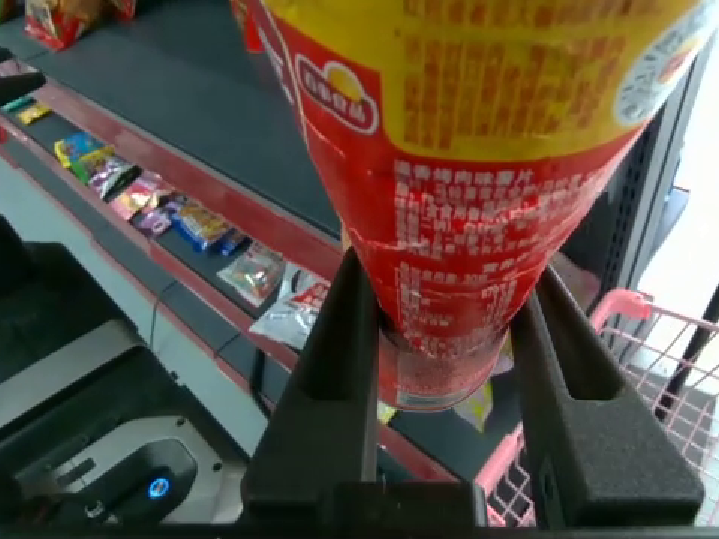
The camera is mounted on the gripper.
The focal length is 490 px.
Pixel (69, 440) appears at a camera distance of 16.6 in.
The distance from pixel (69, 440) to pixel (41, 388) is 2.3 in.
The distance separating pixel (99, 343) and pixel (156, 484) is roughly 6.4 in.
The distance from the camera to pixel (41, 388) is 17.6 in.
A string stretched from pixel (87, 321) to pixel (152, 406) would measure 5.0 in.
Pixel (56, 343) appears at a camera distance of 19.1 in.
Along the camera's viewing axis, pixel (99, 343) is 19.3 in out.
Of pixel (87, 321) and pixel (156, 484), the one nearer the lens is pixel (156, 484).
